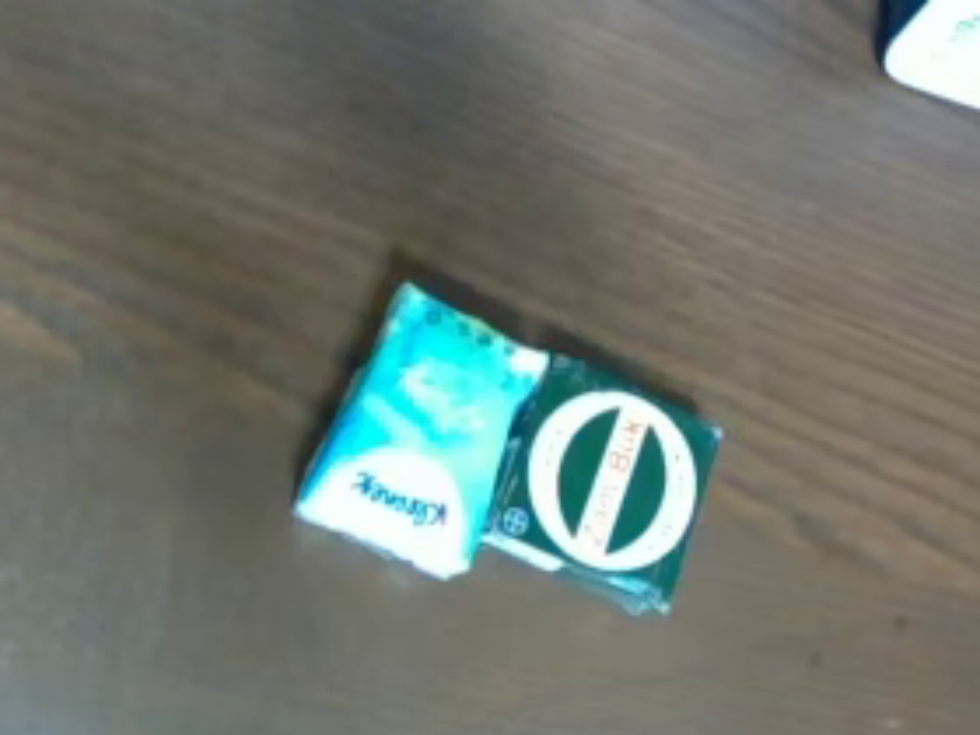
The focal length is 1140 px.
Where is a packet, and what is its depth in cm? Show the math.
Location: (400, 481)
Edge pixels: (376, 547), (475, 319)
Span in the image = sqrt((475 - 376)^2 + (547 - 319)^2) = 249 px
Physical span: about 7.3 cm
Depth = focal length * physical span / span in the image = 1140 * 7.3 / 249 = 33.4 cm
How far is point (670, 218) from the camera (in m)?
0.41
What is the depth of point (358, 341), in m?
0.36
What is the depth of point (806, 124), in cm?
44.6
